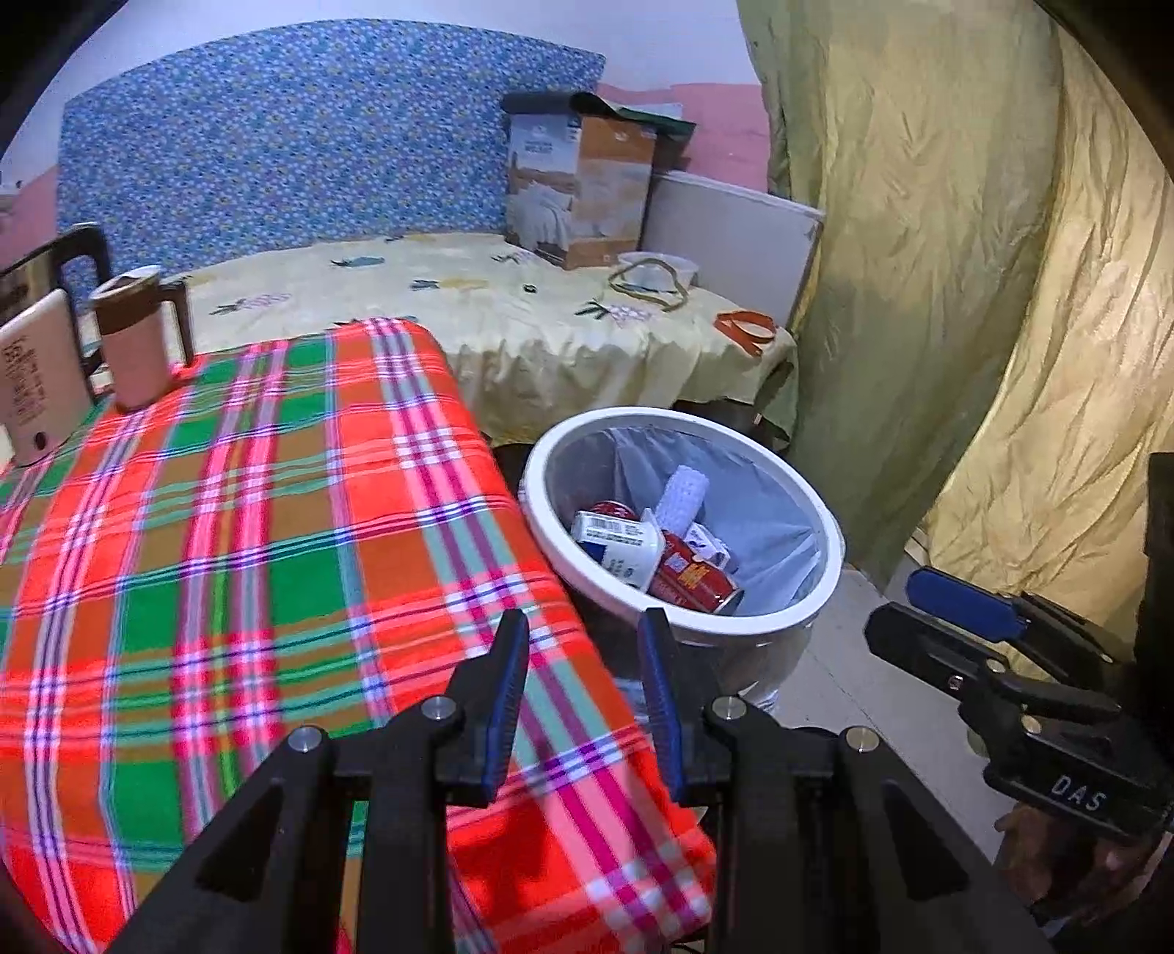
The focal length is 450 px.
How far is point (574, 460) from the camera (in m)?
0.379
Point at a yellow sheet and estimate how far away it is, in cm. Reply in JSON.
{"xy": [513, 315], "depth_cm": 75.1}
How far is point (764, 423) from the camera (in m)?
1.120
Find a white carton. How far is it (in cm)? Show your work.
Position in the image: (617, 539)
Endpoints: (573, 522), (659, 563)
Size in the image = sqrt((659 - 573)^2 + (563 - 522)^2) = 95 px
Physical size: about 7.2 cm
Depth = focal length * physical size / size in the image = 450 * 7.2 / 95 = 34.1 cm
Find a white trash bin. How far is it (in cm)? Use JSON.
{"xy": [822, 588], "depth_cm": 26.6}
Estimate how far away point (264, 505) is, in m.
0.239
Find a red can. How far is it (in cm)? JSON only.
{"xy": [693, 576], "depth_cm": 32.7}
